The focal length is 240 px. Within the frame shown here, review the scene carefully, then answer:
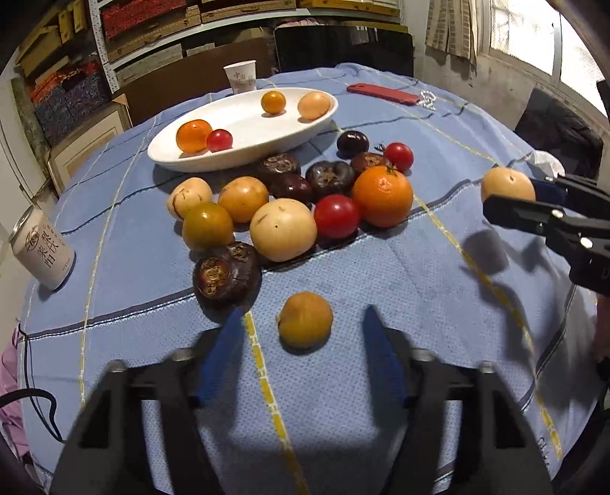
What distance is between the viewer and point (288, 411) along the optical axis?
9.9 centimetres

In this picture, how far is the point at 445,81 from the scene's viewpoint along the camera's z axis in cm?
107.5

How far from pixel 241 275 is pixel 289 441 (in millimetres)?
95

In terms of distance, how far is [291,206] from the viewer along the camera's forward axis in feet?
0.474

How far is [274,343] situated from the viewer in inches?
4.86

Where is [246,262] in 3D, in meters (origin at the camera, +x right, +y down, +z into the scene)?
(-0.032, 0.006, 0.134)

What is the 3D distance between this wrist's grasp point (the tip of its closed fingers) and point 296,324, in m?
0.023

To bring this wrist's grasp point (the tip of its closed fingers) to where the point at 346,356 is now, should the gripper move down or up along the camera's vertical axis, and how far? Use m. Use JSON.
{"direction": "down", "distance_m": 0.022}

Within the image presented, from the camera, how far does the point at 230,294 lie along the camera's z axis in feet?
0.409

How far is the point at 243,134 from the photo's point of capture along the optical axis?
0.278 m

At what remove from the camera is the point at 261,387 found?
0.108 meters

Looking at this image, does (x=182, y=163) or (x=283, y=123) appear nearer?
(x=182, y=163)

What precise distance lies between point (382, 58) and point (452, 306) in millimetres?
1666

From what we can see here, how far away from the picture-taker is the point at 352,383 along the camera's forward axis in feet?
0.346

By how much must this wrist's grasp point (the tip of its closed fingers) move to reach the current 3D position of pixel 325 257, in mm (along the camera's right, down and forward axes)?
(16, -30, 26)

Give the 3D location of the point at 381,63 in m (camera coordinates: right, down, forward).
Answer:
(0.524, -1.232, 1.100)

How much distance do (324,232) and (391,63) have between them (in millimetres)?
1691

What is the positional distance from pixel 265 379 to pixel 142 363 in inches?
3.42

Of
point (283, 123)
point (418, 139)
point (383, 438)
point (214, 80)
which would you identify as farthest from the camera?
point (214, 80)

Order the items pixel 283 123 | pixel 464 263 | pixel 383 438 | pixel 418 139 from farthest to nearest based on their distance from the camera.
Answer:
pixel 283 123, pixel 418 139, pixel 464 263, pixel 383 438

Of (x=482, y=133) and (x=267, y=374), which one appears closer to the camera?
(x=267, y=374)

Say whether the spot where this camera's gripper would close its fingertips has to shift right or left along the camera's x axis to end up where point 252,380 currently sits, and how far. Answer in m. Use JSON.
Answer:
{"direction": "left", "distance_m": 0.026}

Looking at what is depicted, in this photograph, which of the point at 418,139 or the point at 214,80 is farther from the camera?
the point at 214,80

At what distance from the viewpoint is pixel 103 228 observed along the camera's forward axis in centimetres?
20.6

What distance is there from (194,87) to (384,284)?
1.354m

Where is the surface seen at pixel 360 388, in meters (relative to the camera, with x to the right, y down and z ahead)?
(0.030, 0.071, 0.103)

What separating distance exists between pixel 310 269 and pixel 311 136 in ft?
0.496
